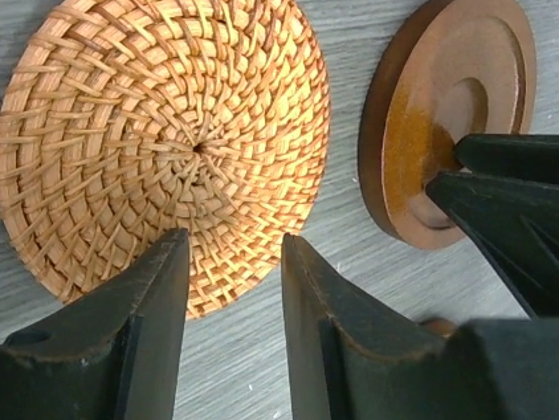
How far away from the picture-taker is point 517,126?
25.2 cm

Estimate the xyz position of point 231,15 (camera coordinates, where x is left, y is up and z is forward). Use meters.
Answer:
(0.013, 0.052, 0.135)

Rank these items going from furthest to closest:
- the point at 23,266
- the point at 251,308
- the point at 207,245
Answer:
the point at 251,308 > the point at 207,245 > the point at 23,266

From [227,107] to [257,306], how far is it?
0.254ft

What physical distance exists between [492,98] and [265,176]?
0.408 ft

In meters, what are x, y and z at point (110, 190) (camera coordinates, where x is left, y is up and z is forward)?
(0.044, 0.005, 0.132)

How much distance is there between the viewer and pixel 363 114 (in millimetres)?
191

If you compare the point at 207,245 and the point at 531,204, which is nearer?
the point at 207,245

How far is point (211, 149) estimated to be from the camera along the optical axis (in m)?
0.15

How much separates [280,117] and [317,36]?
32 mm

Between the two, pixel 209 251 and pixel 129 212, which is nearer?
pixel 129 212

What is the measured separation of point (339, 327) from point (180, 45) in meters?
0.09

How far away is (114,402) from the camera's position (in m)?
0.07

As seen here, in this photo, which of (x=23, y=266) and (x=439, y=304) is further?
(x=439, y=304)

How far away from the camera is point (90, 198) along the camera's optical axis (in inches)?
5.09

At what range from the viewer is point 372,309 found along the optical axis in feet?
0.30

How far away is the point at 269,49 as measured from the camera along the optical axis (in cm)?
14.6

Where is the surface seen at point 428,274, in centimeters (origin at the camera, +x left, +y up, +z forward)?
(-7.2, -3.1, 26.1)

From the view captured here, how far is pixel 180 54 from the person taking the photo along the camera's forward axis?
13.0cm

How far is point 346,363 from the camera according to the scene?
65 millimetres

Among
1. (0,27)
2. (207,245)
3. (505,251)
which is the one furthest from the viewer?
(505,251)

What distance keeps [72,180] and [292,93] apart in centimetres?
7.0

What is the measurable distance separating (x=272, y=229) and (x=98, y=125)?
0.07 m
